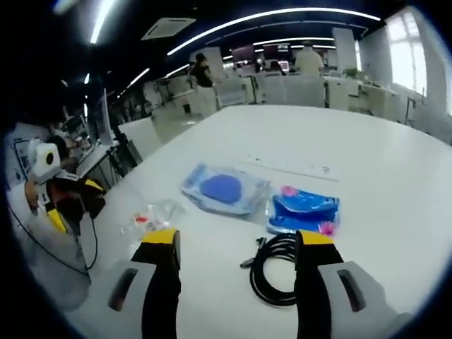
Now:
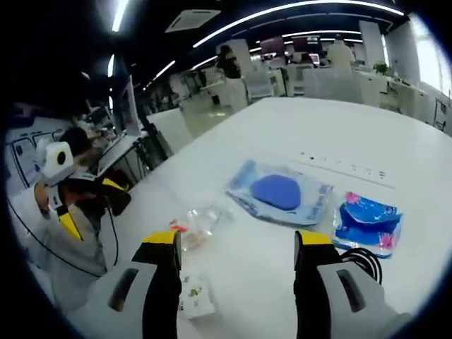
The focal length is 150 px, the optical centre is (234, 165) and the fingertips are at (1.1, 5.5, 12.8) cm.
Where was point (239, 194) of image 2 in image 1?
[190, 192]
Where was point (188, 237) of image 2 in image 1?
[148, 226]
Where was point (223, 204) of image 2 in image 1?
[177, 200]
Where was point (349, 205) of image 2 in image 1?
[286, 198]
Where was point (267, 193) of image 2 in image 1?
[213, 190]
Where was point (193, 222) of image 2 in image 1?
[152, 213]
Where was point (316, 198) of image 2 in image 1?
[253, 192]
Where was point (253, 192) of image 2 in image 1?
[202, 189]
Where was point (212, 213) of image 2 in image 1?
[168, 207]
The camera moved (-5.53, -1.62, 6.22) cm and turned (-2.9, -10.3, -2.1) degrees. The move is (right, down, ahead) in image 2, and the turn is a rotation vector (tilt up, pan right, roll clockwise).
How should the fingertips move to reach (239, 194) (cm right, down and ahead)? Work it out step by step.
Match in image 1: (190, 192)
Lens distortion: too large to triangulate
Depth by eye ≈ 31.6 cm
Right of the camera ≈ 1.0 cm
Down from the camera ≈ 6.3 cm
Offset = (right, down, depth) - fingertips = (1.0, 6.3, 31.6) - (1.1, 5.5, 12.8) = (-0.1, 0.8, 18.8) cm
Between the fingers? no
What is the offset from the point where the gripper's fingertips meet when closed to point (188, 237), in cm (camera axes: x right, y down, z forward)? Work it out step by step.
Match in image 1: (148, 226)
Lens distortion: too large to triangulate
Depth by eye ≈ 22.3 cm
Right of the camera ≈ -7.6 cm
Down from the camera ≈ 12.3 cm
Offset = (right, down, depth) - fingertips = (-7.6, 12.3, 22.3) - (1.1, 5.5, 12.8) = (-8.7, 6.8, 9.5) cm
Between the fingers? no
